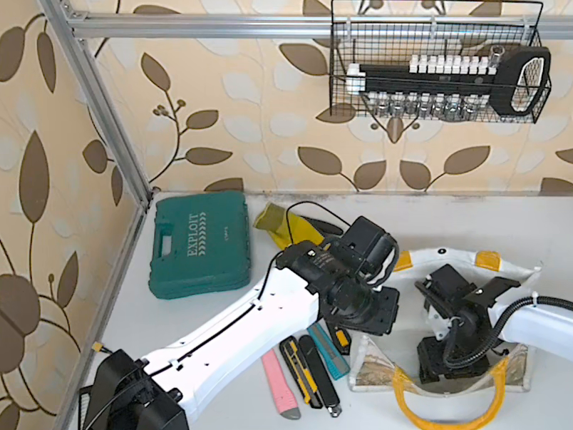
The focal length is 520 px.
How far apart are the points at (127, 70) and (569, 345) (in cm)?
93.7
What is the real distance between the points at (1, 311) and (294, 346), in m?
0.463
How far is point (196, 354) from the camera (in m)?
0.478
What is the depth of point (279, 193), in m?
1.249
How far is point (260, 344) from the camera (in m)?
0.516
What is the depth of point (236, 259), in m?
1.055
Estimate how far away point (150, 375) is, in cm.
45.6
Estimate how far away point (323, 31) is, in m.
0.911
